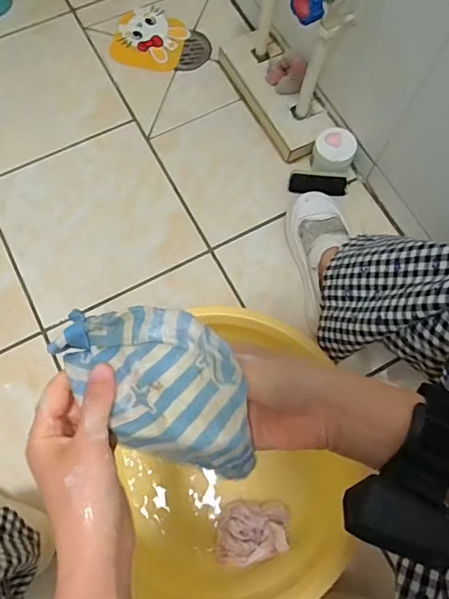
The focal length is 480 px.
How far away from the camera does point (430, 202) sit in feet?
2.51

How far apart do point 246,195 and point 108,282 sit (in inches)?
11.34

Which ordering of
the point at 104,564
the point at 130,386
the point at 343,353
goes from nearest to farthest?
the point at 104,564 → the point at 130,386 → the point at 343,353

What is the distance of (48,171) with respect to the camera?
0.87 metres

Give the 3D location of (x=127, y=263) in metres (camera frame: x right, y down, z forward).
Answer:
(-0.168, -0.063, 0.829)

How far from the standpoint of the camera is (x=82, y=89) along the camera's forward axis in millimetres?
933

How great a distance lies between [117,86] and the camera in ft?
3.07

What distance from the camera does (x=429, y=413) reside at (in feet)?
0.99

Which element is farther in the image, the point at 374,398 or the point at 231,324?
the point at 231,324

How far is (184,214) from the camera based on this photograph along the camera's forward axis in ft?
2.81

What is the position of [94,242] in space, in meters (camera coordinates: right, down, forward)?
(-0.228, -0.100, 0.837)

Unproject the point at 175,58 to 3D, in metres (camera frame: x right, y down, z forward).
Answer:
(-0.099, -0.492, 0.970)

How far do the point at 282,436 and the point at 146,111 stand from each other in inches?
30.19

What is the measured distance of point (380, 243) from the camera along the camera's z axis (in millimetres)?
582

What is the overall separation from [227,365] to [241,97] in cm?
77.3

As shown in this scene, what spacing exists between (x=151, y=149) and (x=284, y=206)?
273 mm

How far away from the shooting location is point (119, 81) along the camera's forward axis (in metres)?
0.94

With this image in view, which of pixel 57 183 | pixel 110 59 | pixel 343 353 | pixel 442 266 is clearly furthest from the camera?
pixel 110 59

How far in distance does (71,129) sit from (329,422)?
2.641 feet

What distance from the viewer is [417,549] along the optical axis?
0.934ft

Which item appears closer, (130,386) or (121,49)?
(130,386)

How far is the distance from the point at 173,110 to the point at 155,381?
2.445 feet

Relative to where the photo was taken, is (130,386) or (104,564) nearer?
(104,564)
